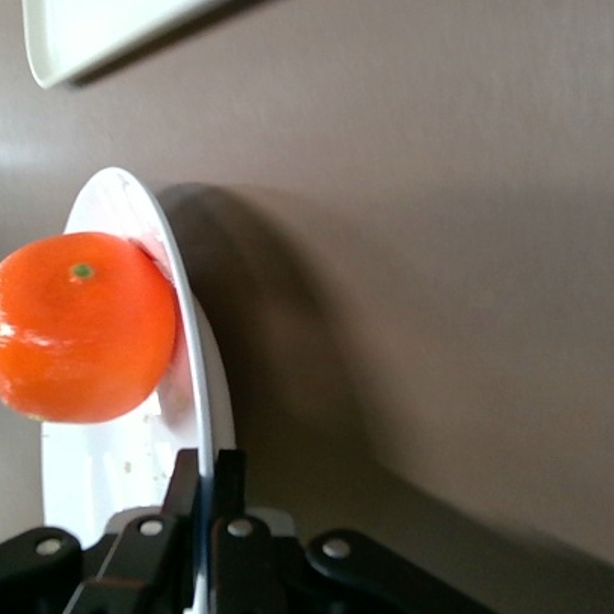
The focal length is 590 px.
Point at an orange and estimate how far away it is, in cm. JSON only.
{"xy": [76, 310], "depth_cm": 19.9}
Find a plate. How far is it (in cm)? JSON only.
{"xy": [103, 468], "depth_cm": 28.7}
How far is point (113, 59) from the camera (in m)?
0.30
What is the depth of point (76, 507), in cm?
30.1
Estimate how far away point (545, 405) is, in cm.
12.8
